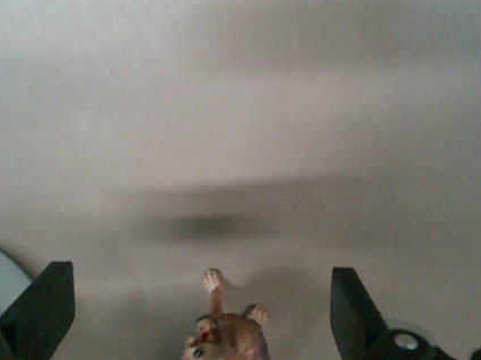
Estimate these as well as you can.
Q1. How much lateral travel brings the tool tip in line with the hard reddish-brown lion statue @ <227, 348>? Give it in inches.
A1. 0.4 in right

Q2. distance from camera to the hard reddish-brown lion statue @ <227, 348>? Give it in inches.
A2. 6.0 in

Q3. Up or down, and how much, to bring the fingers in line with the hard reddish-brown lion statue @ <227, 348> in the wrist camera picture? Give it in inches.
A3. 0.6 in down

